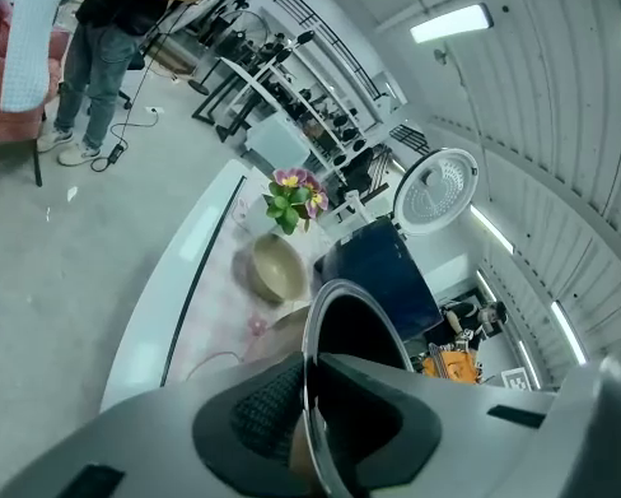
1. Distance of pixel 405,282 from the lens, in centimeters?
31.4
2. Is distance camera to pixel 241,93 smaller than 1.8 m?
no
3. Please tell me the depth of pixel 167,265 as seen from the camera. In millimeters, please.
193
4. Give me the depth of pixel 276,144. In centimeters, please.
212.0
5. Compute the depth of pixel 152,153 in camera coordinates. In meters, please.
1.136
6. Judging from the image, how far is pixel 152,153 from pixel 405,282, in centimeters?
177.2
